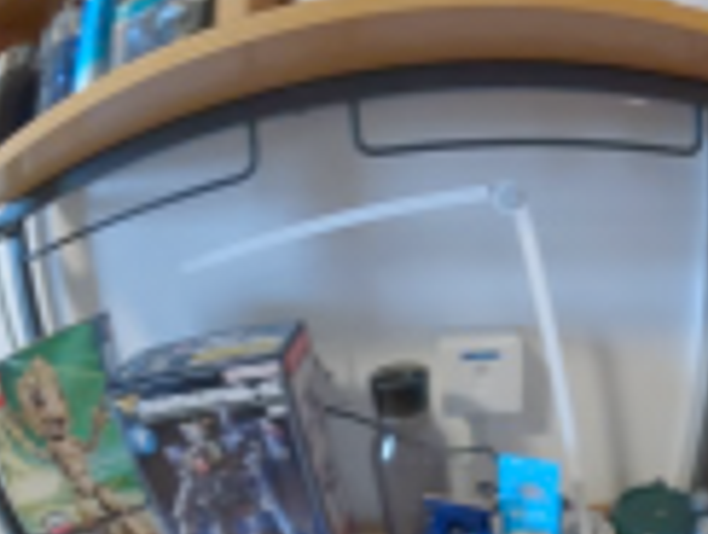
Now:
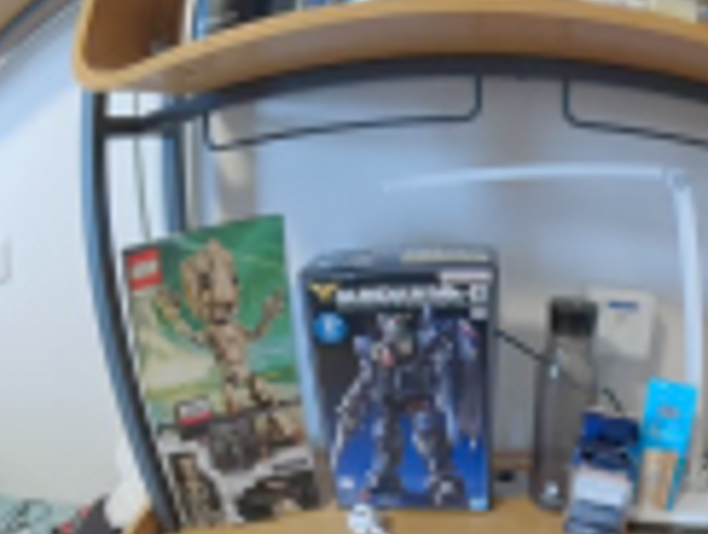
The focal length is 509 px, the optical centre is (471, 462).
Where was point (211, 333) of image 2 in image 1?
[53, 449]
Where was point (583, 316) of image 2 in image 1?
[411, 390]
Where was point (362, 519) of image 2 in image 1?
out of view
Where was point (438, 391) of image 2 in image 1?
[260, 494]
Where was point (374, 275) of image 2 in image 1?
[167, 383]
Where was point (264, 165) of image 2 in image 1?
[99, 254]
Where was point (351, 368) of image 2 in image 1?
[172, 478]
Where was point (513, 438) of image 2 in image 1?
hidden
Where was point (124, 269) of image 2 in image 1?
out of view
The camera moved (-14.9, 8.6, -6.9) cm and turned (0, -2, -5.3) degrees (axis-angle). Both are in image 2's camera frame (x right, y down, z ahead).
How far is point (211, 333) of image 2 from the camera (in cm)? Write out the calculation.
Match in image 1: (53, 449)
Lens distortion: too large to triangulate
Estimated depth ≈ 49.1 cm
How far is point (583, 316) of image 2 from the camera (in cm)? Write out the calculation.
Match in image 1: (411, 390)
Lens distortion: too large to triangulate
Estimated depth ≈ 50.3 cm
